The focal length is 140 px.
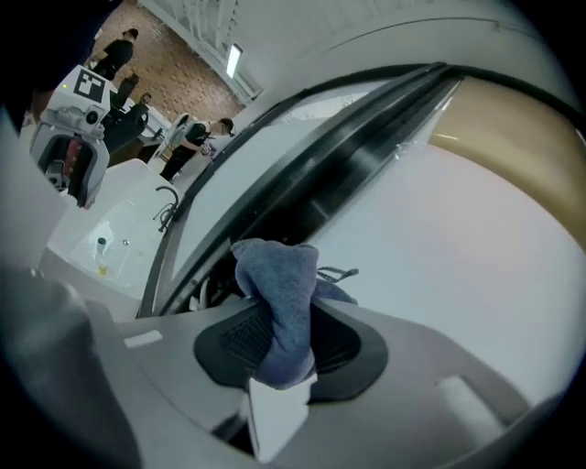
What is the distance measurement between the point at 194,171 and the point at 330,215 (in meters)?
2.77

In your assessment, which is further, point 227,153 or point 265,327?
point 227,153

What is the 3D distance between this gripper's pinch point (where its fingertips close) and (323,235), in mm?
126

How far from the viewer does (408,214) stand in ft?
0.50

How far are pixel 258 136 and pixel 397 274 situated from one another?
4.995 feet

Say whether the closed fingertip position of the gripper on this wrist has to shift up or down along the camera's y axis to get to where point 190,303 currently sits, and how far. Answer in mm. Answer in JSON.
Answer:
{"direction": "down", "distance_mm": 99}

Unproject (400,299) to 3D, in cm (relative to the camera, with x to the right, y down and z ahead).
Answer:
(11.7, 7.5, 11.9)

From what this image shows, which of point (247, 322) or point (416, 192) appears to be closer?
point (247, 322)

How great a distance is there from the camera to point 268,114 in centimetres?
137.4

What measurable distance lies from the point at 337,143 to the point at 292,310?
0.934 ft

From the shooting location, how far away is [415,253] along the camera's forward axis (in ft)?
0.43

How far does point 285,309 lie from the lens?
8.8 centimetres

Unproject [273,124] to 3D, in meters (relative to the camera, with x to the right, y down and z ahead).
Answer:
(-0.215, -1.125, 1.236)

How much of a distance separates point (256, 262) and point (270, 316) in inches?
1.69

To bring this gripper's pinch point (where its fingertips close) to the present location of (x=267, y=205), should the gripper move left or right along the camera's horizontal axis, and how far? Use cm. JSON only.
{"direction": "left", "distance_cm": 4.1}

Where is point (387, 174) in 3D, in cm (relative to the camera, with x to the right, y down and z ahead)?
(15.9, -9.5, 19.7)

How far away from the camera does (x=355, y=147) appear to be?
0.24m

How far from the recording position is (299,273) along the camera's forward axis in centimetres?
9.5

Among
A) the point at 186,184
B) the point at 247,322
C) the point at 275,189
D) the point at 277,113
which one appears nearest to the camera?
the point at 247,322

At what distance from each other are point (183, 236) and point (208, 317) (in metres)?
1.16

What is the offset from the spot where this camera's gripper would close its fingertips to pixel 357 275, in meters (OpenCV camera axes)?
(0.087, 0.003, 0.052)

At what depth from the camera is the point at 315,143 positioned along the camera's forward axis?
25.9 cm

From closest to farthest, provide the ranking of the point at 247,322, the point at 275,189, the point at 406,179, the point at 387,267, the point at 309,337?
the point at 247,322 → the point at 309,337 → the point at 387,267 → the point at 406,179 → the point at 275,189

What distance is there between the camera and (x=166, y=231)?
0.85 meters

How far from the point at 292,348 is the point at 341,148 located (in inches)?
11.99

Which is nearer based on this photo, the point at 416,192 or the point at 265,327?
the point at 265,327

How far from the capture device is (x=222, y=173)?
3.727 feet
